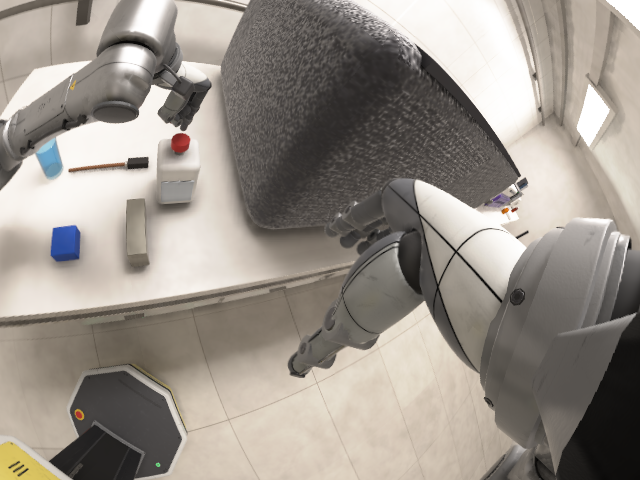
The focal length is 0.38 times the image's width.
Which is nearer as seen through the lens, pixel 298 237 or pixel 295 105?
pixel 295 105

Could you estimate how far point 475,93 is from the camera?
2.480 meters

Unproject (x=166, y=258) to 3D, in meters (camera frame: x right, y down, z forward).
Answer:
(-0.312, 0.038, 0.424)

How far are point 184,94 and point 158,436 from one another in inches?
45.88

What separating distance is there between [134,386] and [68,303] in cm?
68.3

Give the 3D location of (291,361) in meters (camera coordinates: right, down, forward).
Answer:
(-0.019, 0.080, 0.146)

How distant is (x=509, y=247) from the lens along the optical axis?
5.4 centimetres

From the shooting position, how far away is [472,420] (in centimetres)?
192.2

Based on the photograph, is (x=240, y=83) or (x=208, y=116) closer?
(x=240, y=83)

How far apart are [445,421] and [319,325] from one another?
1.781 m

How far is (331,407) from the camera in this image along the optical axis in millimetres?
1309

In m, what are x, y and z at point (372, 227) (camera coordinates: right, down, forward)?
(0.045, -0.011, 0.207)

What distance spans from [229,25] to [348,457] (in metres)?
3.040

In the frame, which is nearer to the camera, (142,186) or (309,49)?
(309,49)

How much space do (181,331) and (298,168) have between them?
1.158m

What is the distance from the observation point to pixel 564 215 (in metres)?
3.576

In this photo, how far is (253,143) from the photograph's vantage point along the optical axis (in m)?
0.473

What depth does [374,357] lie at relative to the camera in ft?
5.449

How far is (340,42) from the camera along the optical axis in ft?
0.813

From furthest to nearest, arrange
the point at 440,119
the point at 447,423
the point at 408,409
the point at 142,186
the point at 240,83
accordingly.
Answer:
the point at 447,423 → the point at 408,409 → the point at 240,83 → the point at 142,186 → the point at 440,119

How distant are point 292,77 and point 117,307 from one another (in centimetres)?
53.3

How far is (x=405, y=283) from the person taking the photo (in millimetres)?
82

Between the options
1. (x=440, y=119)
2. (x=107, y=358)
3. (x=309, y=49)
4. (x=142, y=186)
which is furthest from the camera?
(x=107, y=358)
